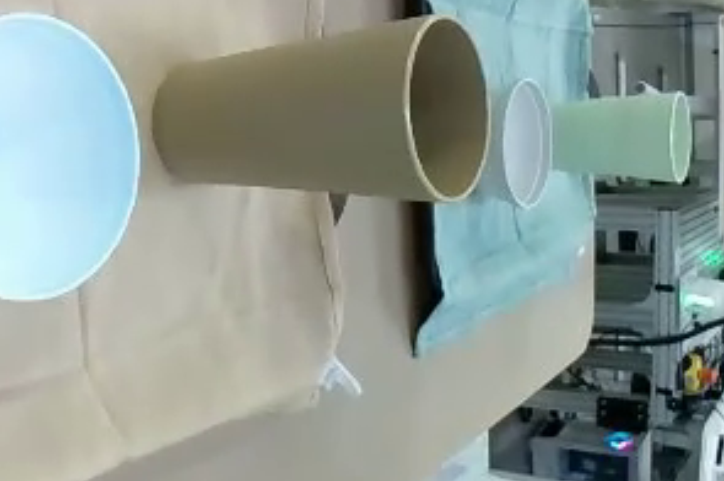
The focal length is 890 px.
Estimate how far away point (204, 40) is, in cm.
47.7
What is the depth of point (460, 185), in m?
0.422
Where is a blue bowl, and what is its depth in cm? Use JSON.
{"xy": [18, 143], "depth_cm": 35.2}
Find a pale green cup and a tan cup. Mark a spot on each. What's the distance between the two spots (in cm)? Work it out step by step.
Pale green cup: at (607, 136), depth ≈ 82.0 cm
Tan cup: at (379, 111), depth ≈ 36.9 cm
Difference in the image plane ≈ 22.0 cm
Depth difference = 82.0 − 36.9 = 45.1 cm
Straight-line distance = √(difference in the image plane² + depth difference²) = √(22.0² + 45.1²) = 50.2 cm
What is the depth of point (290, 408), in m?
0.583
